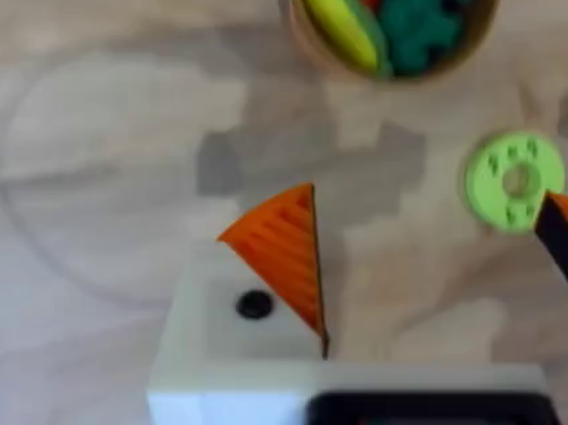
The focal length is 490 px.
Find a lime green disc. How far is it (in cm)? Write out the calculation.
Location: (514, 170)
Edges: (481, 218), (545, 138)
Apparent size = sqrt((545 - 481)^2 + (218 - 138)^2) = 102 px
Actual size ≈ 8.9 cm
Distance from the camera = focal length * actual size / apparent size = 490 * 8.9 / 102 = 42.8 cm
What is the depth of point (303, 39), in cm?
34.9
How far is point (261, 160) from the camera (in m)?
0.40
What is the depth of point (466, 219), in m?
0.45
